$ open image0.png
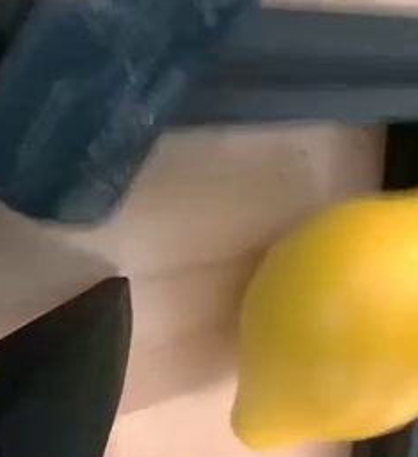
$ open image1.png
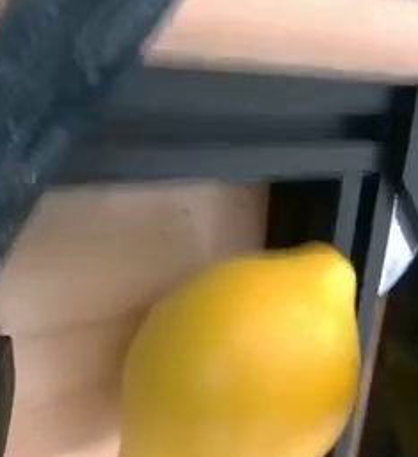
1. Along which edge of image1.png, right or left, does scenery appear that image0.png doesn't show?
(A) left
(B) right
(B)
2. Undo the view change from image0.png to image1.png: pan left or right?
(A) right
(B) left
(B)
